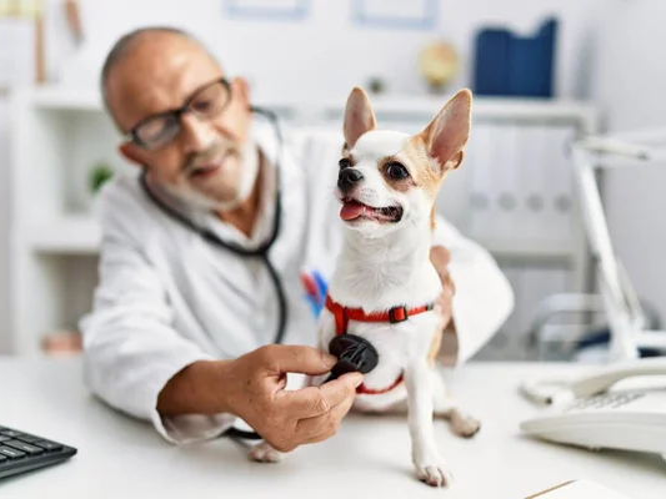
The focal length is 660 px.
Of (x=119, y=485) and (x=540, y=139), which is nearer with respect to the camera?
(x=119, y=485)

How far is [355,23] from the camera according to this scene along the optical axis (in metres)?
2.58

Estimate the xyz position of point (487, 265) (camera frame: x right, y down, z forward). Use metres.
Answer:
(0.25, 0.03, 1.07)

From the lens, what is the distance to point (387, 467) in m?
0.72

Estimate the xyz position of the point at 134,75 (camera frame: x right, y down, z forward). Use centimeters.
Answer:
(-33, -29, 112)

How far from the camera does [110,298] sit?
3.46 feet

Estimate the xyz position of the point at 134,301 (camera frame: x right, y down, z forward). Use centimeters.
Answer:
(-31, 8, 104)

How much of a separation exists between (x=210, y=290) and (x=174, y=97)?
1.13ft

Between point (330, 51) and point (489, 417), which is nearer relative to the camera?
point (489, 417)

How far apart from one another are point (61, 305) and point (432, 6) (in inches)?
73.7

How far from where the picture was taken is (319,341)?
27.6 inches

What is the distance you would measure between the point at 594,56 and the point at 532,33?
26cm

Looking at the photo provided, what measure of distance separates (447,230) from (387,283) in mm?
565

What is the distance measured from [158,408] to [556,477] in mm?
487

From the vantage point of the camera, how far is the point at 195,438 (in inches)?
31.8

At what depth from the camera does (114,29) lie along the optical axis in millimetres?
2557

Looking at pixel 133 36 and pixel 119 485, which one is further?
pixel 133 36

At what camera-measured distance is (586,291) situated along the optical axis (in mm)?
2555

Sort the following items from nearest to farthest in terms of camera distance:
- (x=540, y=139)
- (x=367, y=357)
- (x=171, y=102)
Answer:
(x=367, y=357), (x=171, y=102), (x=540, y=139)

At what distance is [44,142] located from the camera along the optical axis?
2392 mm

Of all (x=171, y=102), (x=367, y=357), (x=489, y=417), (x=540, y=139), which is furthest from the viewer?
(x=540, y=139)

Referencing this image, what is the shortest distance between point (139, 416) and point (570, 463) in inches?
20.9

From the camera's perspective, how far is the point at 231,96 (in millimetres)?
1187
